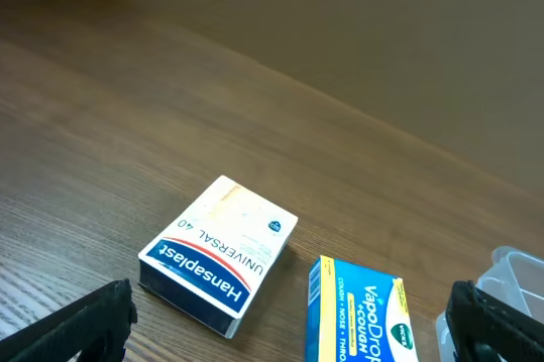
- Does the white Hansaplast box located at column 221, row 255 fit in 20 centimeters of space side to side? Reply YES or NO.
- YES.
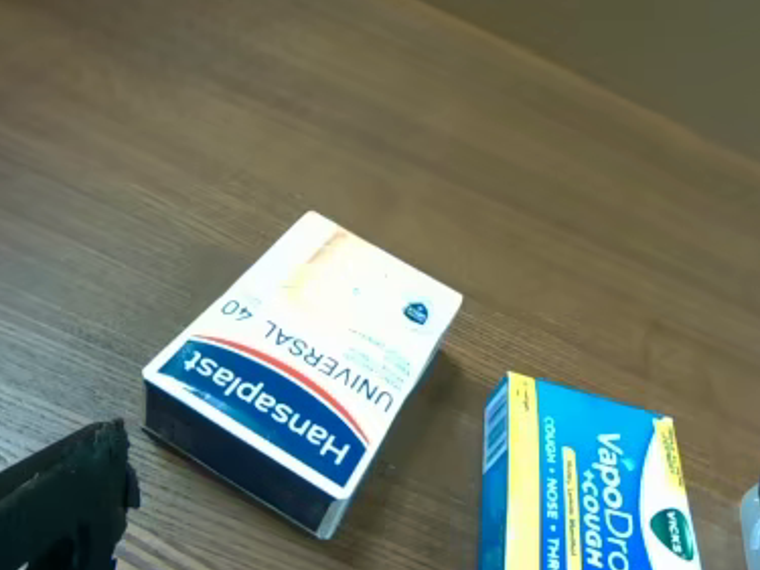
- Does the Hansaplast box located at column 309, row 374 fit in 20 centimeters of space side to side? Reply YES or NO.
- YES.
